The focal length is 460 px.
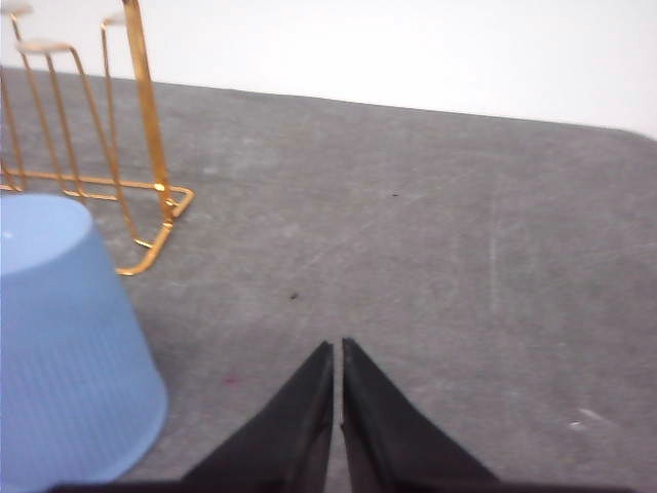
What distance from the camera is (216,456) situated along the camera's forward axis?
7.1cm

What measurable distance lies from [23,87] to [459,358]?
674mm

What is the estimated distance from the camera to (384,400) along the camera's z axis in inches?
3.52

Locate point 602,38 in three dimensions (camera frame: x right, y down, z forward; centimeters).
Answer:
(34.6, -27.0, 60.8)

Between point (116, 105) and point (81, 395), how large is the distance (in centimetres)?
52.0

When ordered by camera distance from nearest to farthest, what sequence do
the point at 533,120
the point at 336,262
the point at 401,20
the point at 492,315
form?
the point at 492,315 → the point at 336,262 → the point at 401,20 → the point at 533,120

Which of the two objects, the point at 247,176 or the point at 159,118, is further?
the point at 159,118

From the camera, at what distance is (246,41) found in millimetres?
658

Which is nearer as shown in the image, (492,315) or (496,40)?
(492,315)

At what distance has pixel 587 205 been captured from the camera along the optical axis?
0.461 m

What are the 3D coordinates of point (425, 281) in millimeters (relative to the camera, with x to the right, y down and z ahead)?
(65, 27, 340)

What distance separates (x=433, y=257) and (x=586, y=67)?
446 mm

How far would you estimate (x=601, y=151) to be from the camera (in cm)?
59.3

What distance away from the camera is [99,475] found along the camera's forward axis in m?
0.201

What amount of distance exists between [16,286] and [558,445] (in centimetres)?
24.8

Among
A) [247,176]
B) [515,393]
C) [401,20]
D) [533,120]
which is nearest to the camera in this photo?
[515,393]

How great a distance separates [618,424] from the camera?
0.247 m

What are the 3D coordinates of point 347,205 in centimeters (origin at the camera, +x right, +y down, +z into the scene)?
(0.9, -3.6, 42.6)

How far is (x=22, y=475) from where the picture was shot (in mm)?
189

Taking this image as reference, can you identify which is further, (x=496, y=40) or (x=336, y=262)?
(x=496, y=40)

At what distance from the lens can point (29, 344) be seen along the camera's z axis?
162 mm

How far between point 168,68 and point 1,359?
2.043 ft

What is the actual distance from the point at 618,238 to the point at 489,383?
234mm
